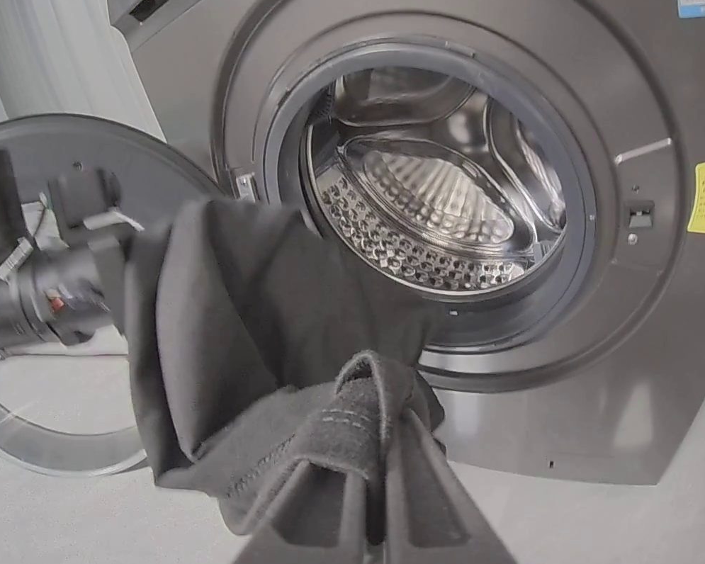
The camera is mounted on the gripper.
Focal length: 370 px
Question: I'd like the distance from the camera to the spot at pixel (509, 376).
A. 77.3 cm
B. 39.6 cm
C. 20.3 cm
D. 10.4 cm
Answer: B.

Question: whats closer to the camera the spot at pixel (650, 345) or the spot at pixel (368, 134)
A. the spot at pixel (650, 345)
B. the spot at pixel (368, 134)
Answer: A.

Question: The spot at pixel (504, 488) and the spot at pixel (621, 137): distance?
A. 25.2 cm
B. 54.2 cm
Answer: B.

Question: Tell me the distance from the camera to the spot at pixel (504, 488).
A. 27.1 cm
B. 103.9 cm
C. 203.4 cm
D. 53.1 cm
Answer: D.

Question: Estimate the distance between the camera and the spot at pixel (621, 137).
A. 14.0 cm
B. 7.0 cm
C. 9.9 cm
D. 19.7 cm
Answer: D.

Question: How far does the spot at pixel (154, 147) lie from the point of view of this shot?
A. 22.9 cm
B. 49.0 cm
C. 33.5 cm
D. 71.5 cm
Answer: C.

